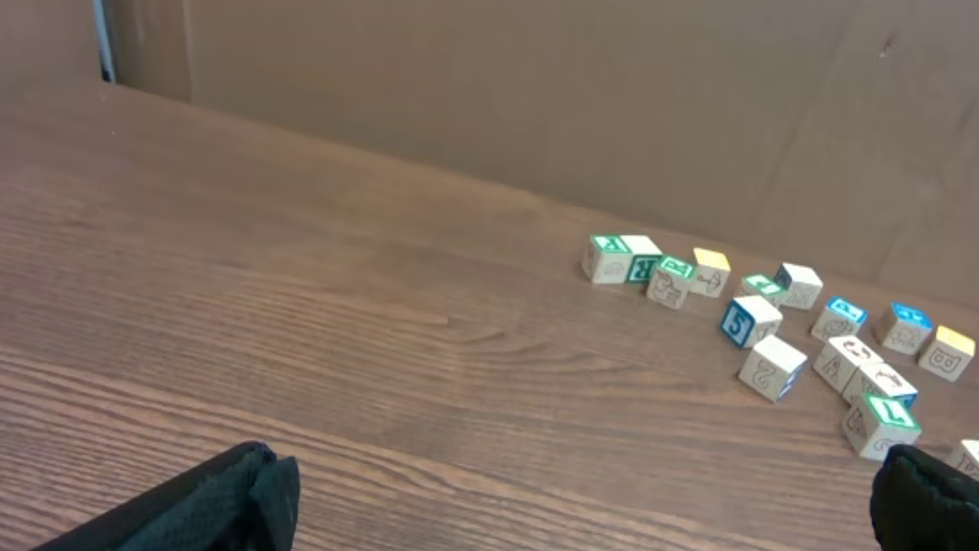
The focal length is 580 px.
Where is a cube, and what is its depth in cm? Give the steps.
Pixel: (880, 425)
Endpoints: (850, 443), (907, 409)
Apparent size = √((907 − 850)² + (443 − 409)²) = 66 px
True size ≈ 4.2 cm
Distance from the camera = focal length × true size ÷ apparent size = 580 × 4.2 ÷ 66 = 36.9 cm
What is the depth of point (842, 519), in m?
0.33
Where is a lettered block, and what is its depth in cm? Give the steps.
Pixel: (947, 353)
Endpoints: (936, 375), (959, 334)
Apparent size = √((959 − 936)² + (375 − 334)²) = 47 px
True size ≈ 3.9 cm
Distance from the camera = focal length × true size ÷ apparent size = 580 × 3.9 ÷ 47 = 48.1 cm
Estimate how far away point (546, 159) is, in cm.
62.1
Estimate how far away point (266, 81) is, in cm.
63.6
